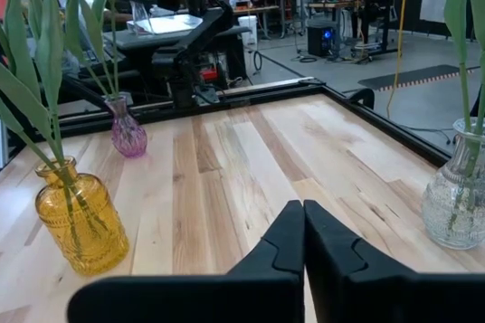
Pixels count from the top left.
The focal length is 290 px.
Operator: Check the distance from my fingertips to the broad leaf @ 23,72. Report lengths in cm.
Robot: 23.9 centimeters
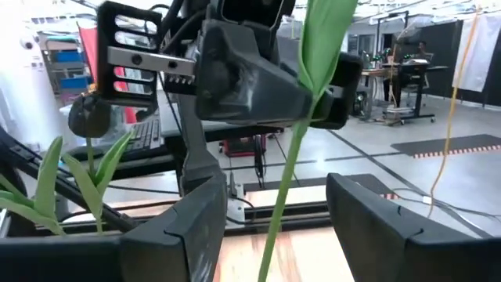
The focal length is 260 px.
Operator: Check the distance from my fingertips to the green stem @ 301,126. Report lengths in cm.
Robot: 3.0 centimeters
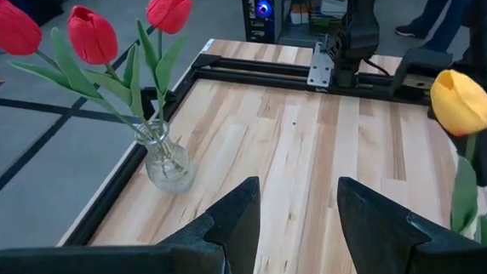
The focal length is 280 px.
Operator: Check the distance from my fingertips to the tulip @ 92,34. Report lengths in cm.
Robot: 21.1 centimeters
